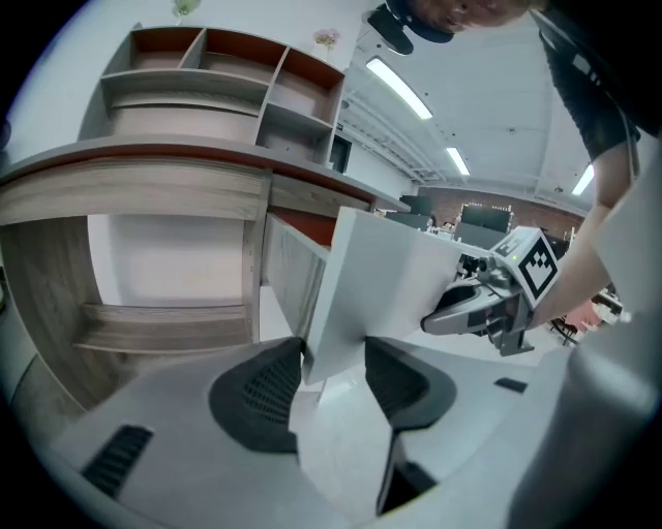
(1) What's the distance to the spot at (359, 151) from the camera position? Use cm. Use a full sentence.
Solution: In this image, the depth of the spot at (359, 151) is roughly 313.4 cm.
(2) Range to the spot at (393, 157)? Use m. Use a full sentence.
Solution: From the lens, the spot at (393, 157) is about 3.256 m away.
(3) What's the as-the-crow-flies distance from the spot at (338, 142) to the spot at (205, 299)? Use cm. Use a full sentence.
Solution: distance from the spot at (338, 142) to the spot at (205, 299) is roughly 375.7 cm
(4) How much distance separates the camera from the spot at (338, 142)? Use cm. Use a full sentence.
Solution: The spot at (338, 142) lies at roughly 288.3 cm from the camera.
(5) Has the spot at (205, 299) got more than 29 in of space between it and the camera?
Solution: No.
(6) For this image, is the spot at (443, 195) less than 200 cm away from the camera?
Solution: No.
